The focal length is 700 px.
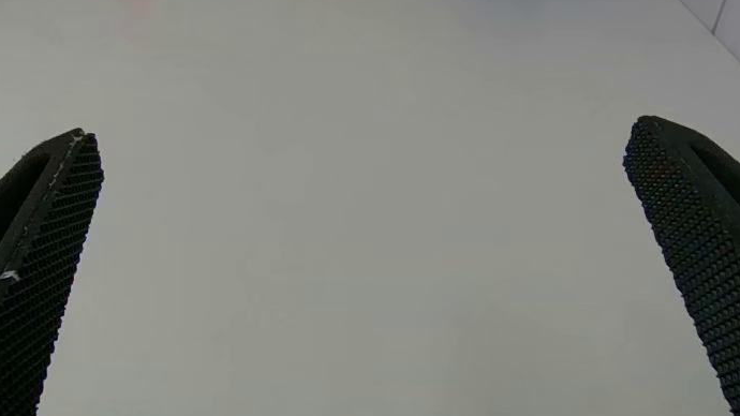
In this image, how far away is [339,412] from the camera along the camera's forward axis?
0.245 meters

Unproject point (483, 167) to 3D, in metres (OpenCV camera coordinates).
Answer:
(0.055, -0.020, 0.350)

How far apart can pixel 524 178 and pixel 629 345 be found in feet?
0.333

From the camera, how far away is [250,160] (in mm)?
351

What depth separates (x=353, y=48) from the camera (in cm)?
43.9

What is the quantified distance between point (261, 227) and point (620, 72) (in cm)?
24.2

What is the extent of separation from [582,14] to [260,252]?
30.1 cm

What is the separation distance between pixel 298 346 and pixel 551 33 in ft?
0.956

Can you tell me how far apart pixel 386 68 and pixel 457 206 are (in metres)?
0.128

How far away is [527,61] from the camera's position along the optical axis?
0.430m

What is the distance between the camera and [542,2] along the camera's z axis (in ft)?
1.619

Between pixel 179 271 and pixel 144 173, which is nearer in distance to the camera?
pixel 179 271

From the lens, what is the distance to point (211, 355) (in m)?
0.261

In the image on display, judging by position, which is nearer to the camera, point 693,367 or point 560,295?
point 693,367

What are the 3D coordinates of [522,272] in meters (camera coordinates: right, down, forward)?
(0.062, 0.026, 0.298)

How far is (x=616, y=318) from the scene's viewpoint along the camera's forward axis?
281 mm

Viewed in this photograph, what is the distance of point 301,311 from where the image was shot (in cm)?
27.8

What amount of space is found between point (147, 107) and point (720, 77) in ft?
1.089

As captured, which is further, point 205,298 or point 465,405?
point 205,298

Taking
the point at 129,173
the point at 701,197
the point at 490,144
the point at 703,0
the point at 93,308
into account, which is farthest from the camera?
the point at 703,0

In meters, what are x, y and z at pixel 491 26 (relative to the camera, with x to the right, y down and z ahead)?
(0.079, -0.120, 0.464)

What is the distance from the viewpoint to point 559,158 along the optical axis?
1.174 ft

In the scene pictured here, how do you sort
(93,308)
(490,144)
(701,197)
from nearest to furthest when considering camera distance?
(701,197) < (93,308) < (490,144)
